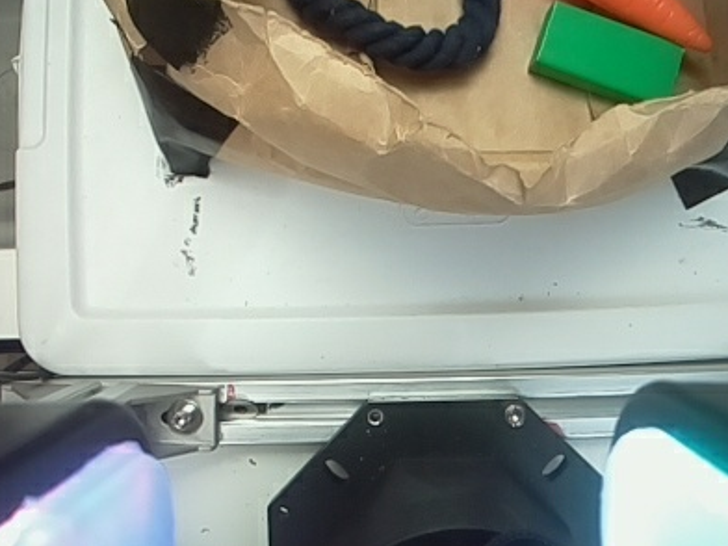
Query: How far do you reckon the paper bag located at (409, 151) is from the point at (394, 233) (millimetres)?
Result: ~122 millimeters
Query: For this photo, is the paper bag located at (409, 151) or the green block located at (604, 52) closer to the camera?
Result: the paper bag
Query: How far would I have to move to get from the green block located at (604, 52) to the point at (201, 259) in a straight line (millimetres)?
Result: ~201 millimeters
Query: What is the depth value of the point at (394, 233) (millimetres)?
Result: ~278 millimeters
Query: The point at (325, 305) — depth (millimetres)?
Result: ~280 millimeters
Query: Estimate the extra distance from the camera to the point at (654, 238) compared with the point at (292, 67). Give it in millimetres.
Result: ~116 millimeters
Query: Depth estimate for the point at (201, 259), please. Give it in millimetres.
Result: ~282 millimeters
